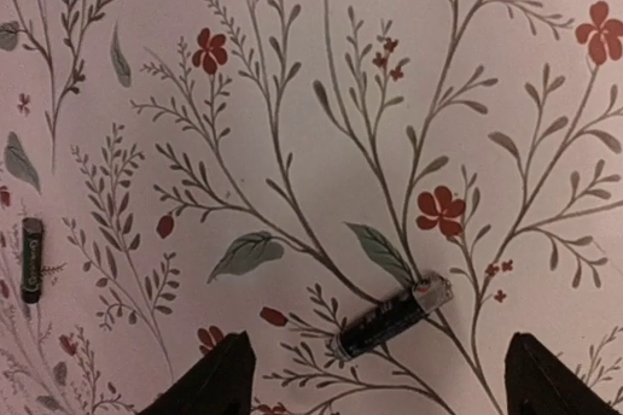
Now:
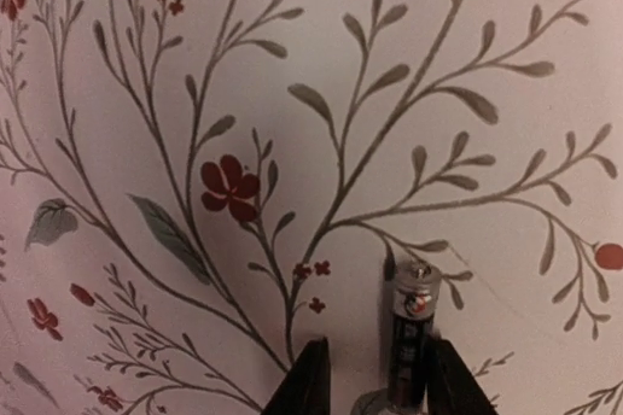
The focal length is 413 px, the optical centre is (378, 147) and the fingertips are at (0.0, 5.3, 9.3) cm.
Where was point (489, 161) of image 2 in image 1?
[617, 178]
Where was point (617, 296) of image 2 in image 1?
out of view
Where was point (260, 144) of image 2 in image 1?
[467, 176]
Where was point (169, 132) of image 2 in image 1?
[391, 170]
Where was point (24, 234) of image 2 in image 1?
[211, 267]
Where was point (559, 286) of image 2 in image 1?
out of view
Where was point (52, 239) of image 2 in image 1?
[248, 268]
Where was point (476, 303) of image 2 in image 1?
[609, 281]
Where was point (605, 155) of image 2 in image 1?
out of view
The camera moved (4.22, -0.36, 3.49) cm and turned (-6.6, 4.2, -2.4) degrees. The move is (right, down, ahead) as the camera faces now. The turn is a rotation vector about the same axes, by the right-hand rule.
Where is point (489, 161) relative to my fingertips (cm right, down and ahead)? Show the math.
In image 1: (617, 178)
Lens distortion: too large to triangulate
Depth by eye ≈ 8.4 cm
Right of the camera = (x − centre x) × depth / focal length = (489 − 378) × 8.4 / 413 = 2.3 cm
Down from the camera = (y − centre y) × depth / focal length = (161 − 147) × 8.4 / 413 = 0.3 cm
From the fingertips = (right, down, depth) − fingertips = (2.3, 0.3, 8.4) − (0.0, 5.3, 9.3) = (2.3, -5.0, -0.9) cm
Between the fingers? no
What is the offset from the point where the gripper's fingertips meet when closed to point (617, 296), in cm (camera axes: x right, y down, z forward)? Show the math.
In image 1: out of view, so can't triangulate
Depth by eye ≈ 8.9 cm
Right of the camera ≈ 6.2 cm
Down from the camera ≈ 3.8 cm
From the fingertips = (right, down, depth) − fingertips = (6.2, 3.8, 8.9) − (0.0, 5.3, 9.3) = (6.2, -1.5, -0.4) cm
Between the fingers? no
